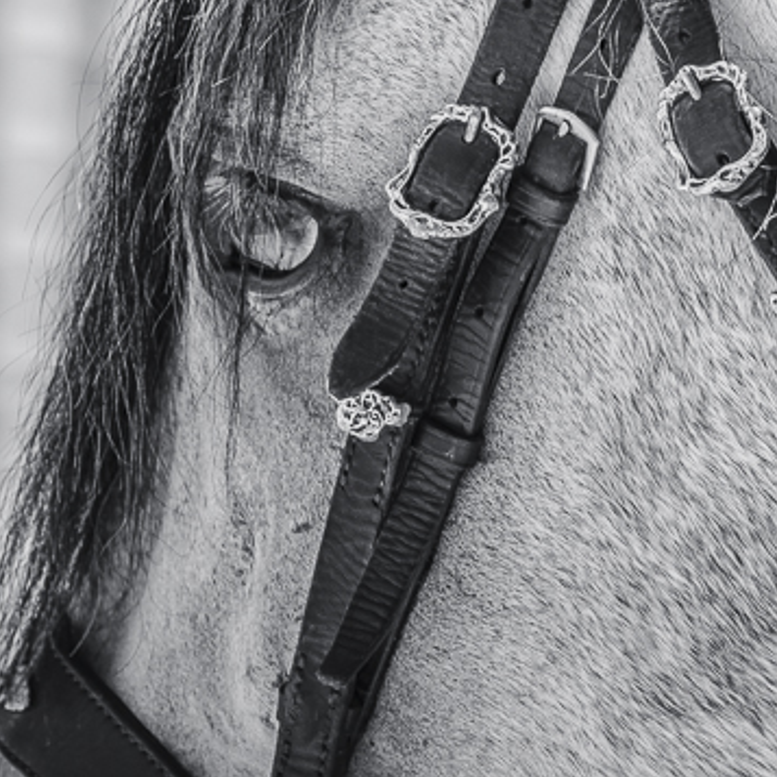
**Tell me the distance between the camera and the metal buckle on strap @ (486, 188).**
34.7 inches

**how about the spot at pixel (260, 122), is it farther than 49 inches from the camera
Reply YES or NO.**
NO

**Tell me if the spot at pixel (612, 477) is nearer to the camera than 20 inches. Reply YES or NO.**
NO

